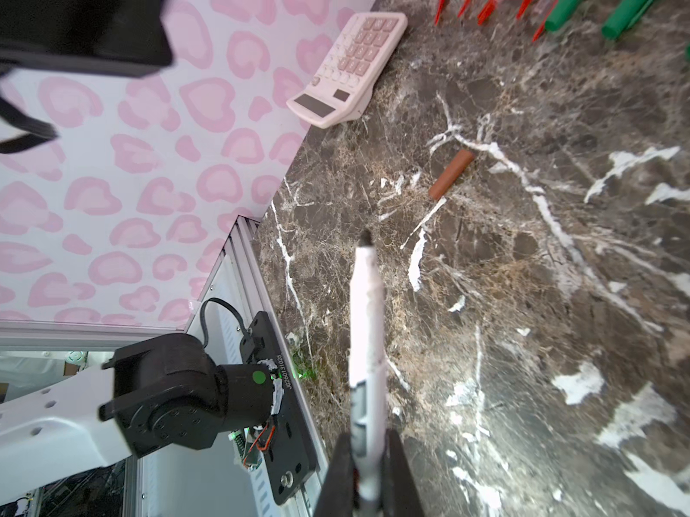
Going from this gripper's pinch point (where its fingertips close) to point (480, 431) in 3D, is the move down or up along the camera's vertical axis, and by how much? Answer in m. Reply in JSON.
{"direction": "down", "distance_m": 0.054}

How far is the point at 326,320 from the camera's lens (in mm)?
315

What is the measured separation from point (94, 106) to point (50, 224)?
0.18 m

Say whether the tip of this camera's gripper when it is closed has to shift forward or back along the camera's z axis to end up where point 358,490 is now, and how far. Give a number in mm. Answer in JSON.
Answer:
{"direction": "back", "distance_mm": 22}

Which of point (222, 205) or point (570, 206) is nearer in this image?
point (570, 206)

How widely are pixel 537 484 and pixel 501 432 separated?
1.09 inches

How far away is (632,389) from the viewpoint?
0.438 feet

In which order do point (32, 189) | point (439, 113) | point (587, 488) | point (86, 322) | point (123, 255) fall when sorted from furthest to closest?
point (86, 322) → point (123, 255) → point (32, 189) → point (439, 113) → point (587, 488)

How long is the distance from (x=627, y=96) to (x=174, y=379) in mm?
363

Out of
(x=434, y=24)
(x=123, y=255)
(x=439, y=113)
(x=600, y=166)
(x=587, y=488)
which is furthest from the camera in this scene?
(x=123, y=255)

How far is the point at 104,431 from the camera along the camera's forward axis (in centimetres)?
22.6

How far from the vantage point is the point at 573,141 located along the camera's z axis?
17.4 centimetres

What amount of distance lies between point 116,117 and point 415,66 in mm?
396

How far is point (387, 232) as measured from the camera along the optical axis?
275 millimetres

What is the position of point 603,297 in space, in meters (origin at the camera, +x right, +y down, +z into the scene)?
(0.141, 0.020, 0.149)

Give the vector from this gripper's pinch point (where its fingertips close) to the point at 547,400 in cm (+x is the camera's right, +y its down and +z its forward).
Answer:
(11.1, 2.5, 6.4)

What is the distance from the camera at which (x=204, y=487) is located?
0.43m

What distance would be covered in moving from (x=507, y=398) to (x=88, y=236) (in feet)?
1.95

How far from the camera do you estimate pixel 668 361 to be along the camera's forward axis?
0.13 m

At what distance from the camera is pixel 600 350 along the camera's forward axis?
14.5 centimetres

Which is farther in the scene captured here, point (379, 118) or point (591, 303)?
point (379, 118)

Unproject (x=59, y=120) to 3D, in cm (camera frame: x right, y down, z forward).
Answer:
(-35.4, -16.2, 38.7)

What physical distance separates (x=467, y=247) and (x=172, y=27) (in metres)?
0.44

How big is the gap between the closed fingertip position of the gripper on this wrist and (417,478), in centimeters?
15.6

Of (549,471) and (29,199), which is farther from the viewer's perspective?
(29,199)

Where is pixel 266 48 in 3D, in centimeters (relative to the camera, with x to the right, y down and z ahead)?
(-11.2, -28.6, 43.0)

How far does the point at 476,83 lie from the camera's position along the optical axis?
0.771 feet
